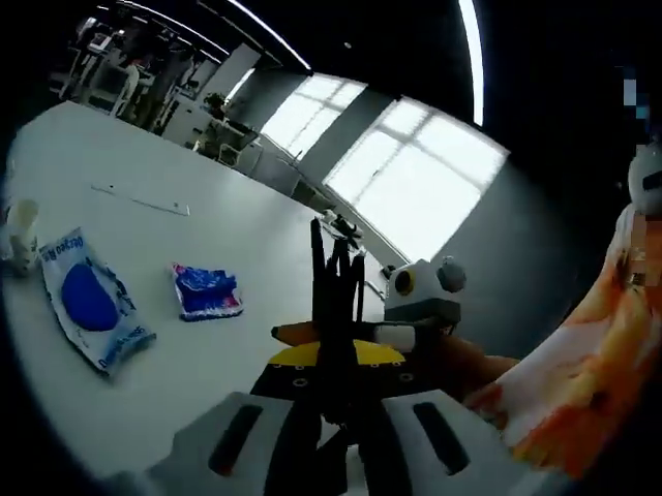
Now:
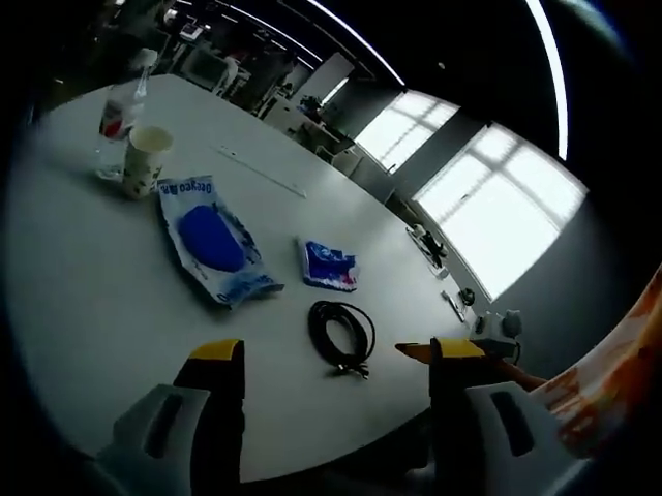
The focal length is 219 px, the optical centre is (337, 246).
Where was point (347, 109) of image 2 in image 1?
[252, 100]
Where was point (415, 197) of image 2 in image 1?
[325, 181]
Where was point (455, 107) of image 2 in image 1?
[362, 86]
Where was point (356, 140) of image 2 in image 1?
[262, 130]
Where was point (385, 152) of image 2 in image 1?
[291, 139]
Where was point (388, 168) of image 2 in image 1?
[295, 156]
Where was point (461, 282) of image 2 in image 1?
[383, 259]
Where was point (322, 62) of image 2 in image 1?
[228, 55]
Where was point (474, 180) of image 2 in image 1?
[384, 155]
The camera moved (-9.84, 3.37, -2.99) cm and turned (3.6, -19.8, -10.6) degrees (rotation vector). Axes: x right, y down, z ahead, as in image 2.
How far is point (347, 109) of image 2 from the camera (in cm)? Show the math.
In image 1: (252, 100)
Lens distortion: too large to triangulate
Estimated depth ≈ 517.7 cm
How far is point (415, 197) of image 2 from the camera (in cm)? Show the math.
In image 1: (325, 181)
Lens distortion: small
Corrected for the turn = (325, 181) rotated by (-3.6, 19.8, 10.6) degrees = (413, 199)
Disparity in x = 413 - 415 = -2 px, too small to triangulate
Estimated depth ≈ 290.9 cm
